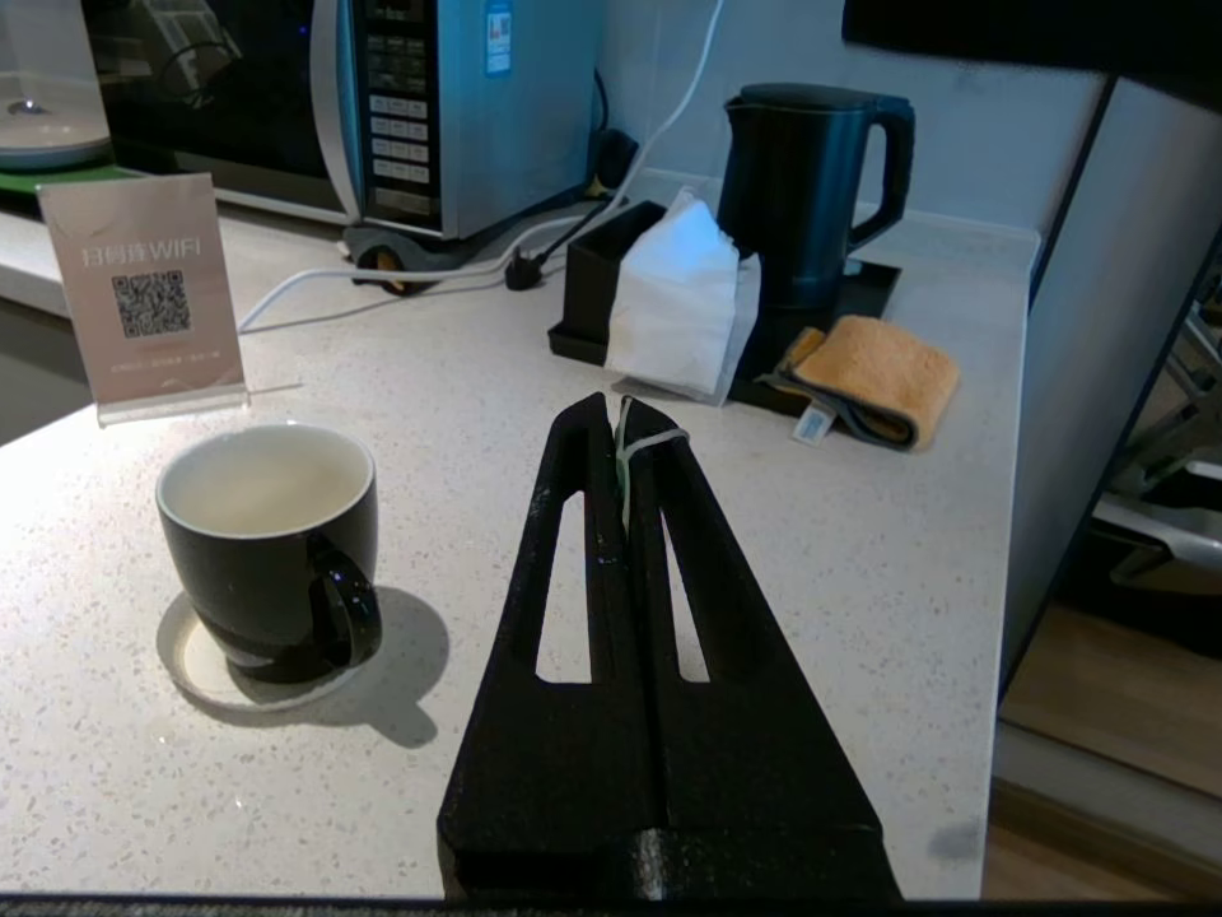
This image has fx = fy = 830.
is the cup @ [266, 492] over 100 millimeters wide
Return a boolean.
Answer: false
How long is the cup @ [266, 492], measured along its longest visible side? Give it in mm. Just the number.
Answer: 117
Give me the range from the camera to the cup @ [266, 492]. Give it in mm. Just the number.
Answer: 391
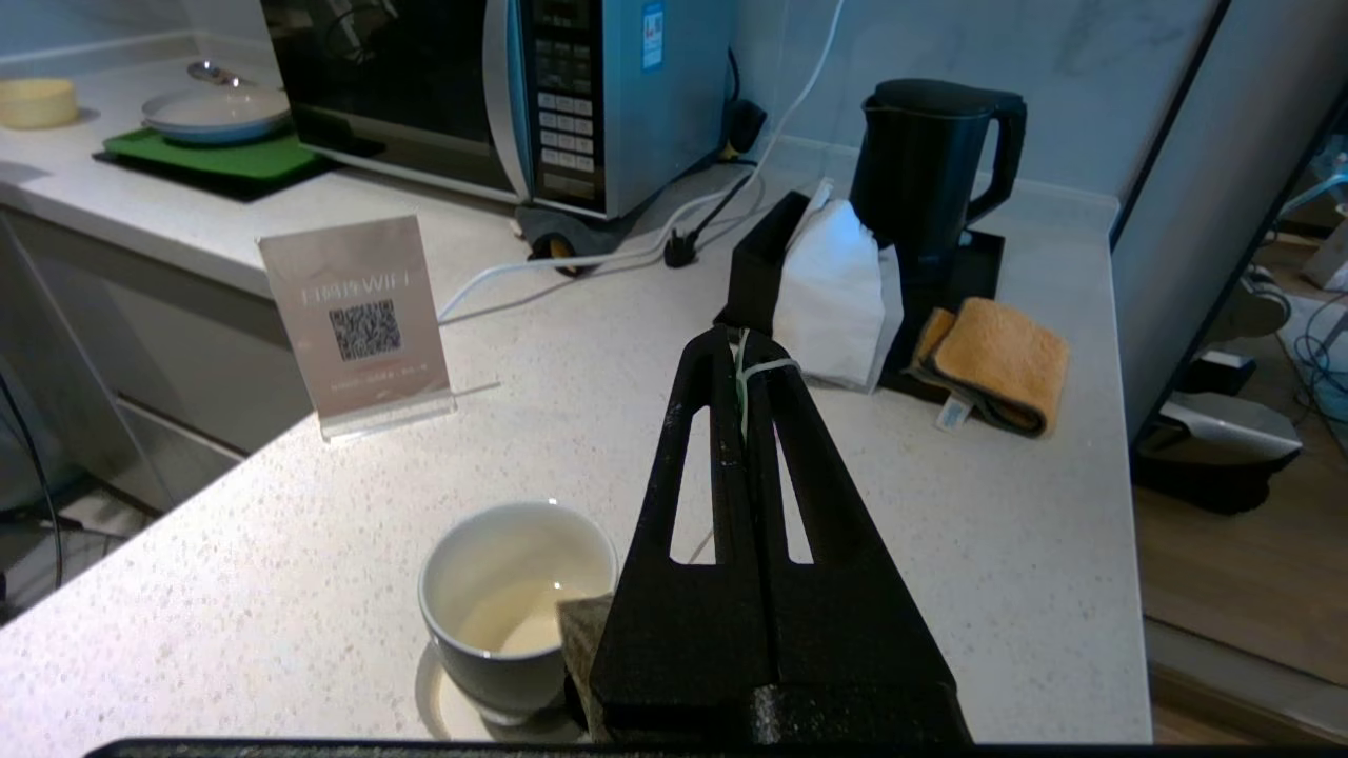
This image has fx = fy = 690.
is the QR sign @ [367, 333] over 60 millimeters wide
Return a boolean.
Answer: false
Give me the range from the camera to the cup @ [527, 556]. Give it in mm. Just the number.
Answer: 357
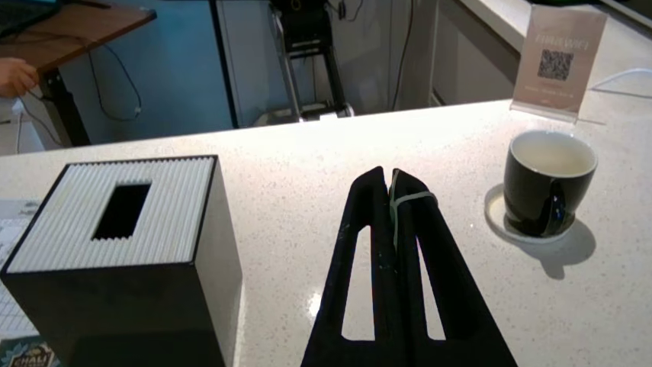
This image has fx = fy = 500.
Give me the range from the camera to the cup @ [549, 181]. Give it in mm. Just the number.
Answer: 497
